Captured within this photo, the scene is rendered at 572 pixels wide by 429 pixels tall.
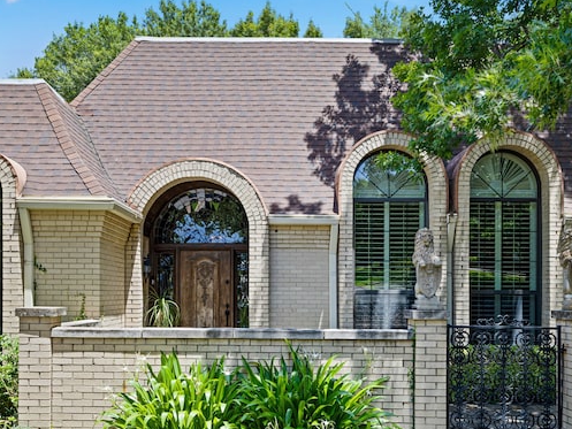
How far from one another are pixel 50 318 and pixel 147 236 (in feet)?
16.7

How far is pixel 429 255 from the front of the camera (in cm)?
771

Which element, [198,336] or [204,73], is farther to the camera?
[204,73]

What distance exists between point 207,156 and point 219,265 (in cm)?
213

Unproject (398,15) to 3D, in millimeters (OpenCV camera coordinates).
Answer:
(6216, -10972, 36175)

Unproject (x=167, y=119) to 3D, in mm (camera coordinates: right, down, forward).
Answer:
(-2364, -1909, 13323)

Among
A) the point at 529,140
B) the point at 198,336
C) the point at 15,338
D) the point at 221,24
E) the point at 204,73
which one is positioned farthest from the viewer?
the point at 221,24

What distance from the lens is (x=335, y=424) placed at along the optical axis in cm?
697

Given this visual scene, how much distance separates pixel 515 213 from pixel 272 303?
4.93 meters

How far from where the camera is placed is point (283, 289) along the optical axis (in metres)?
12.0

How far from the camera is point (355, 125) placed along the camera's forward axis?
43.1 feet

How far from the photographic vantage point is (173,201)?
13199 mm

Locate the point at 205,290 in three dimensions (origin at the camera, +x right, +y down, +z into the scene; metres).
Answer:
(-1.57, 1.49, 13.01)

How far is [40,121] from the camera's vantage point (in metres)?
11.5

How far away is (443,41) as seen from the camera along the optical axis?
445 inches

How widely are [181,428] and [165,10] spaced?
32.0 meters

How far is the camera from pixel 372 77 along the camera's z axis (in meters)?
13.8

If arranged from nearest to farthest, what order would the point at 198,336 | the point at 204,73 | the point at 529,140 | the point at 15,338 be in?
the point at 198,336 < the point at 15,338 < the point at 529,140 < the point at 204,73

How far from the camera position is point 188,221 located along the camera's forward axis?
13.2 m

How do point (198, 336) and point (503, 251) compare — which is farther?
point (503, 251)

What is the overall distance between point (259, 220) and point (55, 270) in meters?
3.50

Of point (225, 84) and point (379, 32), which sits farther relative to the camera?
point (379, 32)

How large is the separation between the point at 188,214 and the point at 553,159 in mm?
7017
